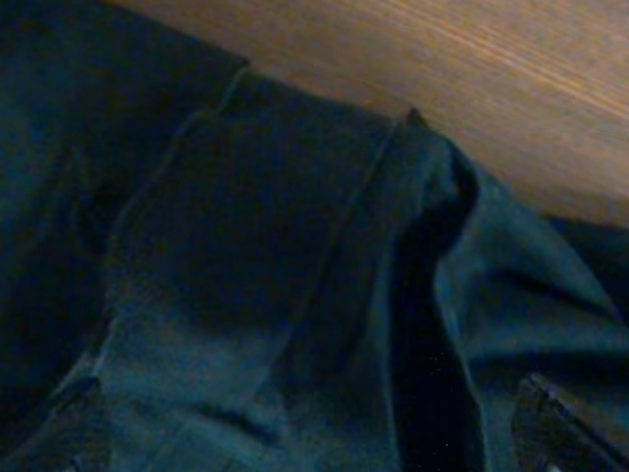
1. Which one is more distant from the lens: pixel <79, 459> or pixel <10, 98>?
Pixel <10, 98>
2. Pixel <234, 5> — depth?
0.235 meters
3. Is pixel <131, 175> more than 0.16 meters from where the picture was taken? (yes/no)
Yes
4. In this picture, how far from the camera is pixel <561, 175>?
0.228 meters
